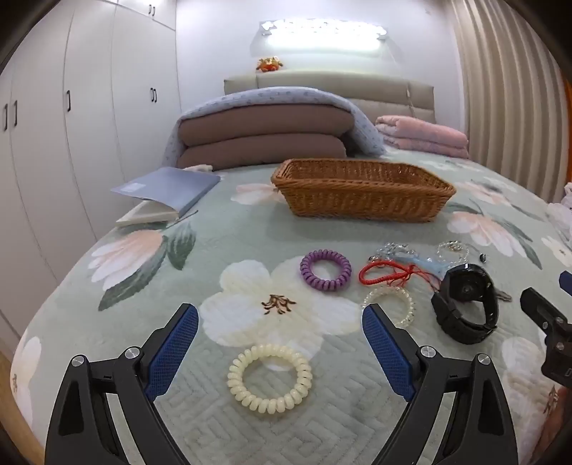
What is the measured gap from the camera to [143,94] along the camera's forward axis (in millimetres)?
1117

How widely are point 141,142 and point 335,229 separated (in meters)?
1.60

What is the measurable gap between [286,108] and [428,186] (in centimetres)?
55.2

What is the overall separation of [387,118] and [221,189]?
1.35 meters

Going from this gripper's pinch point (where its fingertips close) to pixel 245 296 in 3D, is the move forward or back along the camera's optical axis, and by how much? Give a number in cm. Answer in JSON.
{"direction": "forward", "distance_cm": 7.0}

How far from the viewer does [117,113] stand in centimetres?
91.8

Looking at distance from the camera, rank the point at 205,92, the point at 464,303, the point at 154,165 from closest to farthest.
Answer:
1. the point at 464,303
2. the point at 154,165
3. the point at 205,92

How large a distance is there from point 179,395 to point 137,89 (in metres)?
1.81

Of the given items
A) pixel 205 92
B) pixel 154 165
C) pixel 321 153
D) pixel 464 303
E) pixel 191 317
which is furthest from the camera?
pixel 205 92

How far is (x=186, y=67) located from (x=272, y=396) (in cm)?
244.7

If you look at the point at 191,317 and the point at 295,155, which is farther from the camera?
the point at 295,155

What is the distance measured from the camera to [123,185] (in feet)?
1.27

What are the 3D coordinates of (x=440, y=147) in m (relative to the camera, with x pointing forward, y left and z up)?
(1.069, -1.047, 0.646)

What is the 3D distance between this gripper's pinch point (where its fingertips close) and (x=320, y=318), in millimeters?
59

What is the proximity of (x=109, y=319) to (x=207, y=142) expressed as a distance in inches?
27.69

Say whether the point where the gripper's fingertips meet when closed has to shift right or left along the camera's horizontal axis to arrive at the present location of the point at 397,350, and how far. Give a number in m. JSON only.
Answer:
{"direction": "right", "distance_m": 0.045}

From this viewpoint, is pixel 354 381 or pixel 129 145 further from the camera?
pixel 129 145

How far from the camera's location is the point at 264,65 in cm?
142.2

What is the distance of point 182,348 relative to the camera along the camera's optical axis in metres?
0.09

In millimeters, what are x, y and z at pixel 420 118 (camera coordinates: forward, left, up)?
(1440, -1233, 1124)

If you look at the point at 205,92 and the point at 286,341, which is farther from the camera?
the point at 205,92

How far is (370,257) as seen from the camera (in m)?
0.24

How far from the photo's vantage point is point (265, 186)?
0.50m

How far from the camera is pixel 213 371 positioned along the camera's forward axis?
136mm

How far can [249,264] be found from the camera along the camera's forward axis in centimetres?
24.4

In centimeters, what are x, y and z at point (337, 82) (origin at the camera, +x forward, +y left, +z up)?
(139.9, -44.9, 131.9)

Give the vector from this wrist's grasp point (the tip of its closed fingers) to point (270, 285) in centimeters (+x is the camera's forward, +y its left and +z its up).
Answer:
(8.2, 1.1, -0.5)
